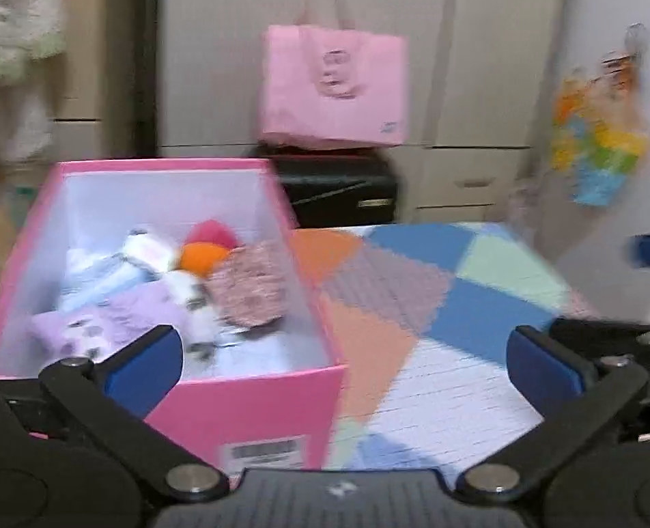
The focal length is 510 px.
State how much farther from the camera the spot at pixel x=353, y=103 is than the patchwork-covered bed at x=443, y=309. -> 0.571 meters
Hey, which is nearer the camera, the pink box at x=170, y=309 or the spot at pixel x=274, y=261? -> the pink box at x=170, y=309
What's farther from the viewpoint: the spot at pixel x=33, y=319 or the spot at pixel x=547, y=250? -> the spot at pixel x=547, y=250
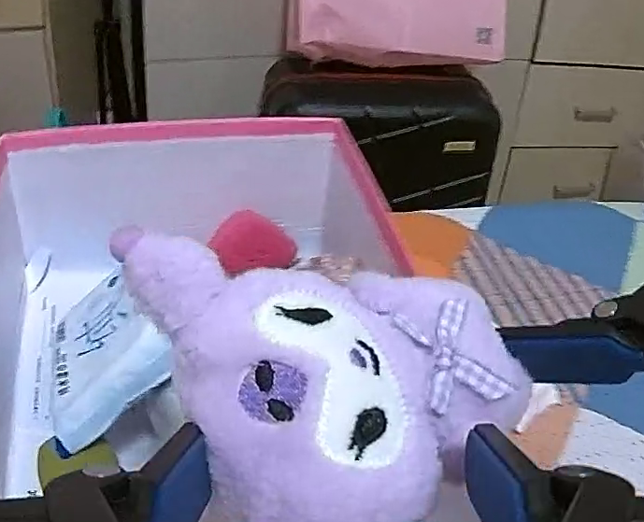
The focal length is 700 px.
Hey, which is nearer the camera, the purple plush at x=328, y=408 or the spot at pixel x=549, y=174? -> the purple plush at x=328, y=408
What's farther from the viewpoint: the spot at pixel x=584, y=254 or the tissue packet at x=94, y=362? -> the spot at pixel x=584, y=254
